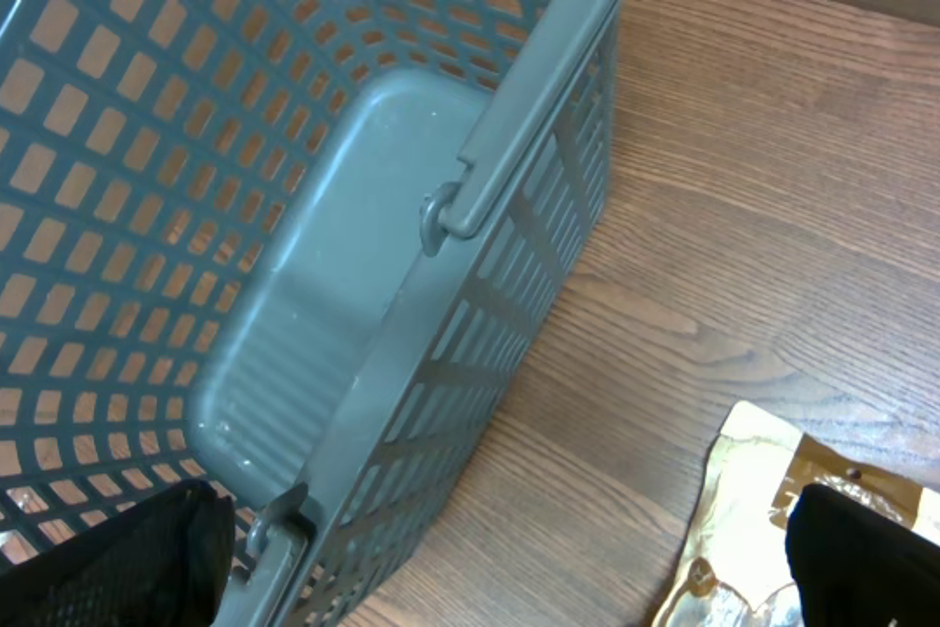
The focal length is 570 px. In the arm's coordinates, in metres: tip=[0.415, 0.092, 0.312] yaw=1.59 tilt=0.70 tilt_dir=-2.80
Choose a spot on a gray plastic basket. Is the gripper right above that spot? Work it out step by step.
Gray plastic basket: pixel (270, 194)
Where the gripper would land: (610, 451)
Gap right in the picture ≈ -0.249 m
Gap up in the picture ≈ 0.192 m
Picture right, in the arm's axes = (cos(yaw), sin(yaw)) = (cos(1.59), sin(1.59)) = (-0.019, 1.000)
Picture up, in the arm's axes = (-sin(yaw), cos(yaw)) = (-1.000, -0.019)
Move = gap right * picture right + gap up * picture up = -0.249 * (-0.019, 1.000) + 0.192 * (-1.000, -0.019) = (-0.187, -0.253) m
Target = tip + move = (0.415, 0.092) + (-0.187, -0.253) = (0.228, -0.161) m
Length of the move = sqrt((-0.187)^2 + (-0.253)^2) = 0.315 m
Lined up (within 0.02 m)? 0.315 >= 0.02, so no
